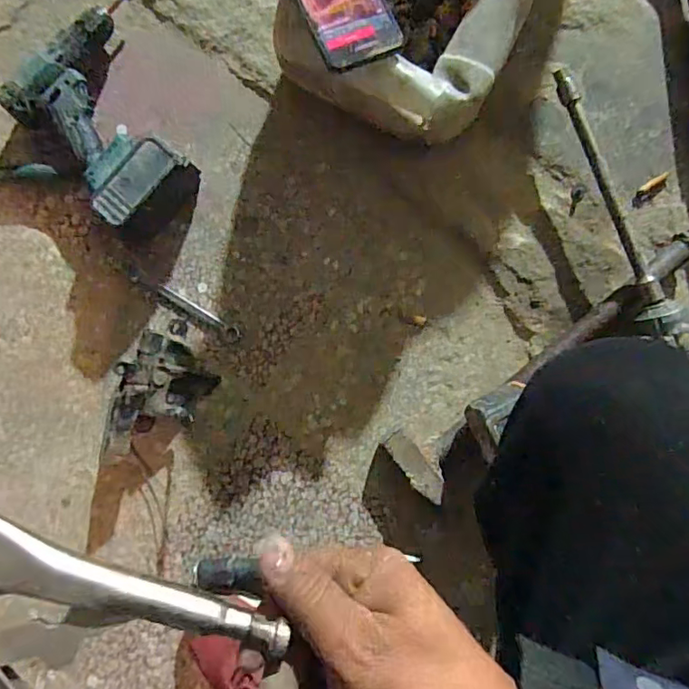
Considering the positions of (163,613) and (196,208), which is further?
(196,208)

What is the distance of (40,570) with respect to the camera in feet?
0.795

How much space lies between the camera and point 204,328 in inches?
25.54

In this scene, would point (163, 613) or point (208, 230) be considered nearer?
point (163, 613)

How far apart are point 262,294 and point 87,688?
52.0 cm

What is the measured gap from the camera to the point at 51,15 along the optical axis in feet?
2.086

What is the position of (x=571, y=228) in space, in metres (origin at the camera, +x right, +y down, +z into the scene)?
(0.270, -0.139, 0.624)

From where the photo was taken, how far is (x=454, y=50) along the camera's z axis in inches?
19.25

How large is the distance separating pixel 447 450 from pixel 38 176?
576 millimetres

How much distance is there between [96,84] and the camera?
0.632 meters

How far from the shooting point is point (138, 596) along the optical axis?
0.823ft

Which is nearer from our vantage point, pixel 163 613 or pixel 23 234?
pixel 163 613

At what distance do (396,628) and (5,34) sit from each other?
2.541 feet

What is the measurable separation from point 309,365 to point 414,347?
0.419 feet

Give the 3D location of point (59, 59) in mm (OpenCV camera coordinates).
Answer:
(-321, -323, 592)

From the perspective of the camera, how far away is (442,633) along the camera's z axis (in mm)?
253

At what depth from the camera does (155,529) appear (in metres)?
0.664

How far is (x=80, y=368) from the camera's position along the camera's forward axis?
25.94 inches

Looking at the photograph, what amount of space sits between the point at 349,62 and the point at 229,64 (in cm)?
25.1

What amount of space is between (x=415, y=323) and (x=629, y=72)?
0.386 m

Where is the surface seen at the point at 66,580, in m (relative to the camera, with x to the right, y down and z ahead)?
(-0.122, 0.103, 0.243)
